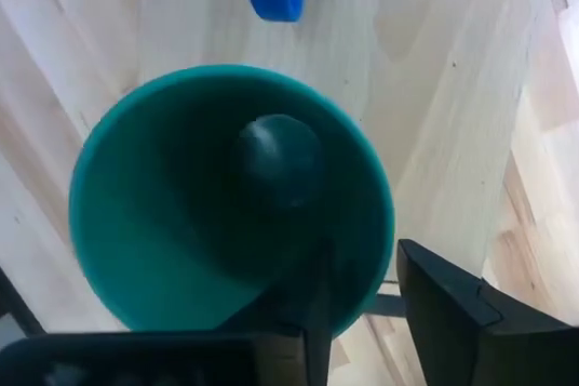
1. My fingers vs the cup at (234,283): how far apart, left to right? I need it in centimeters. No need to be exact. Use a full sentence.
Compared with the fingertips, the cup at (234,283) sits off to the side by 5 cm left.
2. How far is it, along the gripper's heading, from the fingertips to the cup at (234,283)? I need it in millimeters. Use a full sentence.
The gripper's remaining advance to be level with the cup at (234,283) is 8 mm.
